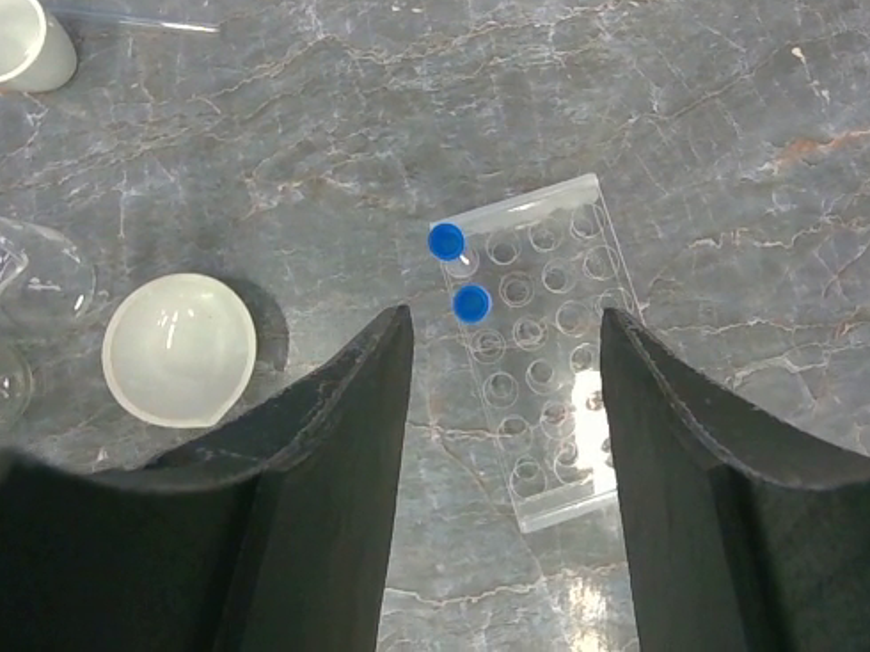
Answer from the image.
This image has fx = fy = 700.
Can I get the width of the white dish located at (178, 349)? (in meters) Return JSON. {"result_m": 0.066}
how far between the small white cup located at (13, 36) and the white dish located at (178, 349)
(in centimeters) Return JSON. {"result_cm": 16.4}
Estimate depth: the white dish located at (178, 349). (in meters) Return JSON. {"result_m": 0.304}
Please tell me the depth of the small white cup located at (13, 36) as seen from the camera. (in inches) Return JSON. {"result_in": 12.4}
